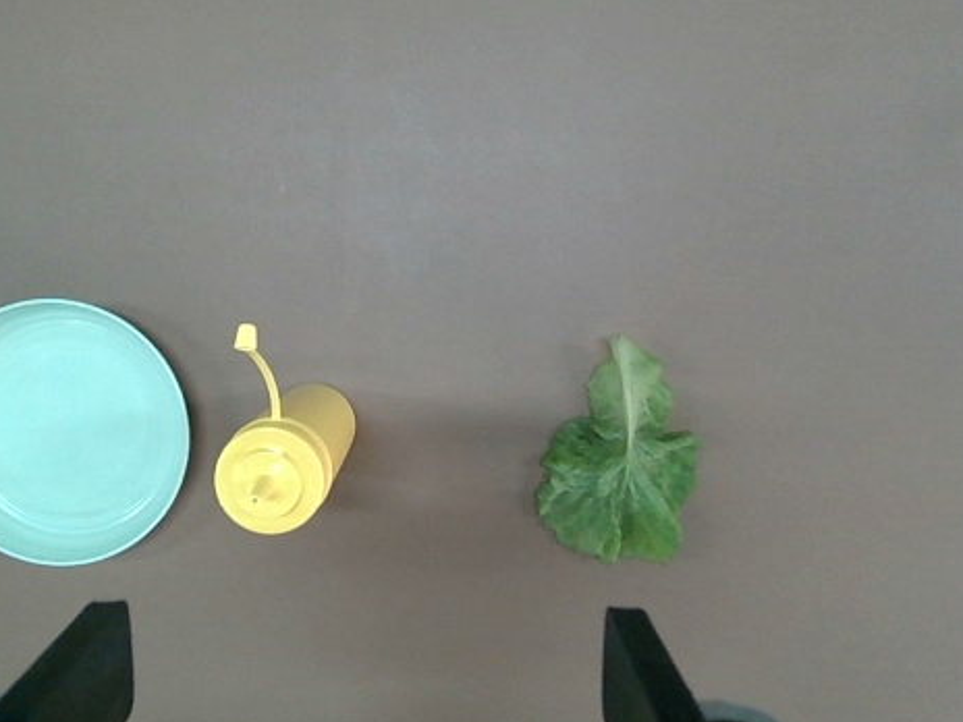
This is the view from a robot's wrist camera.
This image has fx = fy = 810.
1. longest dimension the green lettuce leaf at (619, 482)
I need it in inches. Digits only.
6.1
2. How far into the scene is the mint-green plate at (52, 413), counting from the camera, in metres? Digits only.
0.600
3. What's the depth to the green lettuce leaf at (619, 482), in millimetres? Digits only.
593
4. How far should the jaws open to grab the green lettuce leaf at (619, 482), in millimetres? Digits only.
107
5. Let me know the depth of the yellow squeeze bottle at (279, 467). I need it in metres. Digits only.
0.433
